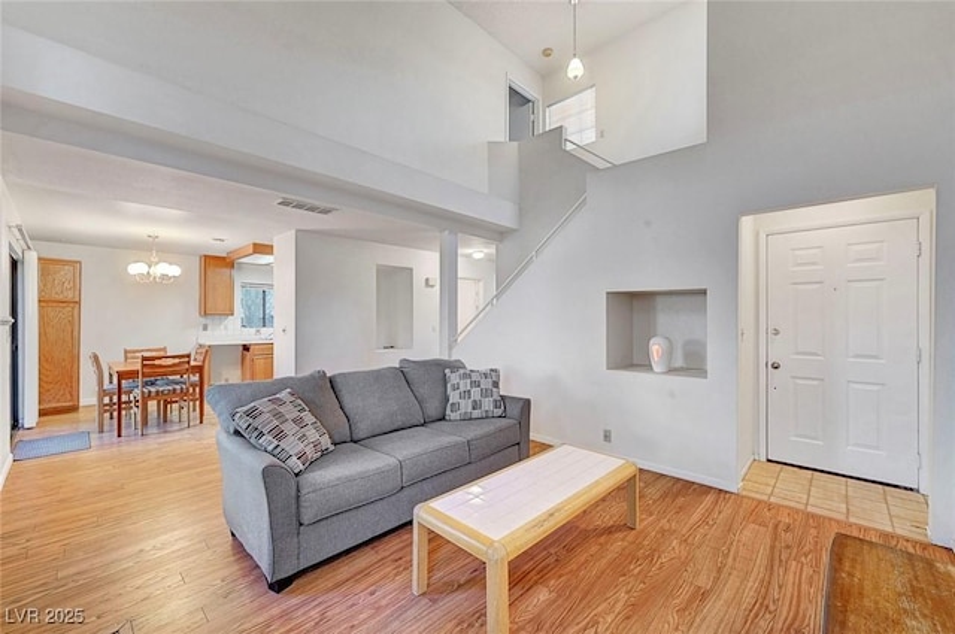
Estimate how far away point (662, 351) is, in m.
3.572
